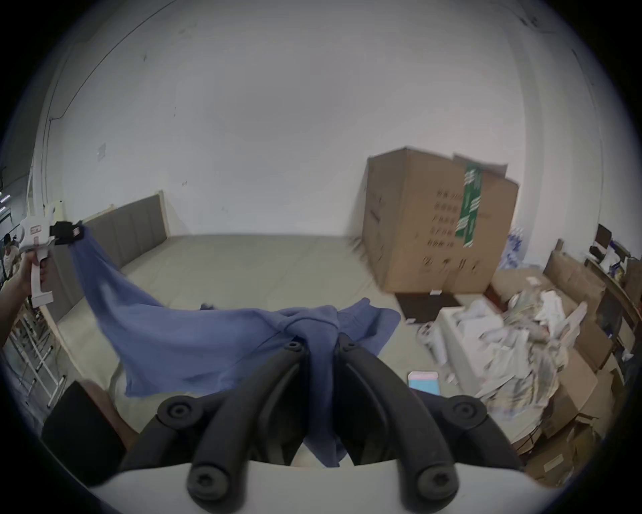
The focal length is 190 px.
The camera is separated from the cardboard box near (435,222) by 0.545 meters.
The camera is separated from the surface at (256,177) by 1.095 meters.
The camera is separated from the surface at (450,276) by 0.626 meters.
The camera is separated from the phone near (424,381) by 0.339 meters.
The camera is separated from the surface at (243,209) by 1.185 meters.
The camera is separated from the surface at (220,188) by 1.125 meters.
